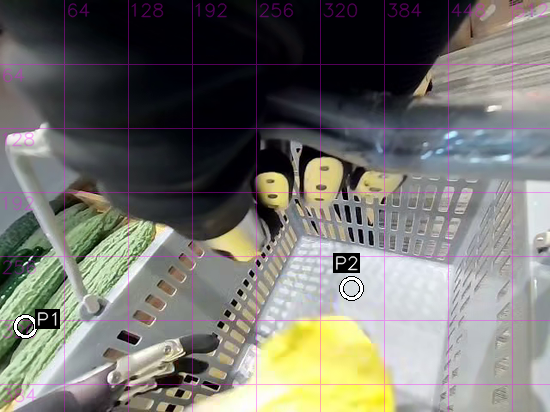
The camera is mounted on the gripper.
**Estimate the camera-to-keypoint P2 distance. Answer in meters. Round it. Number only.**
0.36

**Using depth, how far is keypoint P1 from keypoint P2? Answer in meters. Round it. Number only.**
0.51

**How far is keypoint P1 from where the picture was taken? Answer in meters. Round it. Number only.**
0.41

